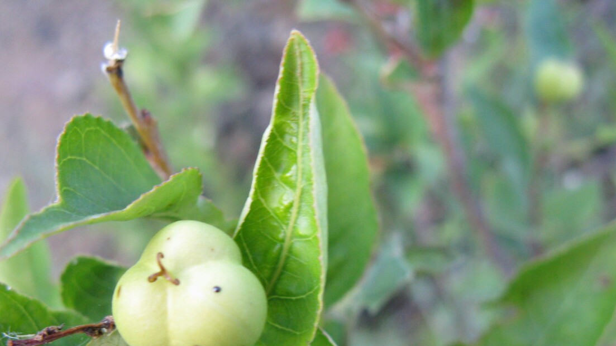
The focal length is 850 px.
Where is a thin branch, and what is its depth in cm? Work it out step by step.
Location: (133, 110)
Edge pixels: (106, 44), (167, 177)
Size in the image = sqrt((167 - 106)^2 + (177 - 44)^2) = 146 px
Real size ≈ 1.3 cm
Depth = focal length * real size / size in the image = 850 * 1.3 / 146 = 7.6 cm
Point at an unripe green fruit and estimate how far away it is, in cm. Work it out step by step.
Location: (189, 297)
Edge pixels: (115, 293), (266, 303)
Size in the image = sqrt((266 - 115)^2 + (303 - 293)^2) = 151 px
Real size ≈ 1.1 cm
Depth = focal length * real size / size in the image = 850 * 1.1 / 151 = 6.2 cm
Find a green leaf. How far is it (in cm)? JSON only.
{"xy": [290, 210], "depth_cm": 6.7}
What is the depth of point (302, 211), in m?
0.067
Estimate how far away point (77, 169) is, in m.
0.065
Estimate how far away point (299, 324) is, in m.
0.070
